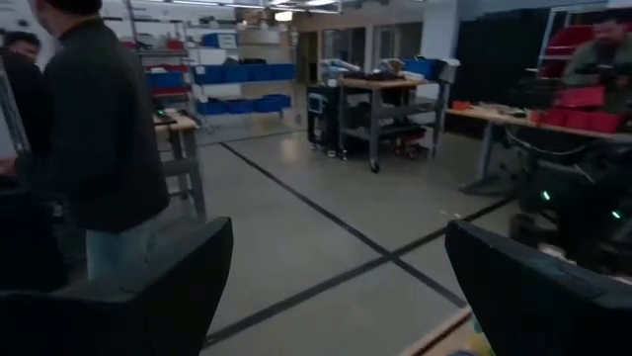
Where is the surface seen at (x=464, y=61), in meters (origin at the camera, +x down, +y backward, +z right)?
(-1.770, -4.716, 2.176)

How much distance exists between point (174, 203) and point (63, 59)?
232.6 centimetres

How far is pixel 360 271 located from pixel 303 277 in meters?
0.377

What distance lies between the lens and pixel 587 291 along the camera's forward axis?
0.062 metres

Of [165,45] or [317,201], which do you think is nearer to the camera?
[317,201]

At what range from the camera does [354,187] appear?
131.90 inches

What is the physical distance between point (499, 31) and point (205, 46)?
4.151m

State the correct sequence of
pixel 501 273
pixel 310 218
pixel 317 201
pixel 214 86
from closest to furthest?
pixel 501 273 → pixel 310 218 → pixel 317 201 → pixel 214 86

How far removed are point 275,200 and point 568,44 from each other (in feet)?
12.762

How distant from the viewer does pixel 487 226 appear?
2565mm

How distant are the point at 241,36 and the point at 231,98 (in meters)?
0.959

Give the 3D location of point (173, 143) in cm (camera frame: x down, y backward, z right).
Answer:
(-29.3, -250.3, -113.6)

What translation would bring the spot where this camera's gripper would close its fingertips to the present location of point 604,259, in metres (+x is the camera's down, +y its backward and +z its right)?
(0.103, -0.384, 0.437)

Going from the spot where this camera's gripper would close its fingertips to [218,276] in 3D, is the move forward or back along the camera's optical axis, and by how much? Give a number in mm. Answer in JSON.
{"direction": "back", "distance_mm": 18}

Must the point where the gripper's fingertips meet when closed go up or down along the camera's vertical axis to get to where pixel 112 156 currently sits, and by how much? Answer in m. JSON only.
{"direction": "up", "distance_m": 0.089}

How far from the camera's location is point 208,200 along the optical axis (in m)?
3.085

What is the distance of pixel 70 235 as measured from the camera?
2.390 meters

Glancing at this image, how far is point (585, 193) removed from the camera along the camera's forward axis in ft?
1.469

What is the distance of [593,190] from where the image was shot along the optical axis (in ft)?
1.449

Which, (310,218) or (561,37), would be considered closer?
(310,218)

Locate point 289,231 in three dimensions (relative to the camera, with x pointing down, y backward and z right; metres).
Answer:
(0.404, -2.555, -0.225)

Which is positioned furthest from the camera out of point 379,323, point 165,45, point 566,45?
point 165,45

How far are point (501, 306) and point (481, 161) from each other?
3629mm

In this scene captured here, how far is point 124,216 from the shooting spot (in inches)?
39.01

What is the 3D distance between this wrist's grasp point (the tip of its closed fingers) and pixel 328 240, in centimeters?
237.8

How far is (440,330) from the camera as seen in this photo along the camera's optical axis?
0.546 meters

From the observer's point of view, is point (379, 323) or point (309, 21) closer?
point (379, 323)
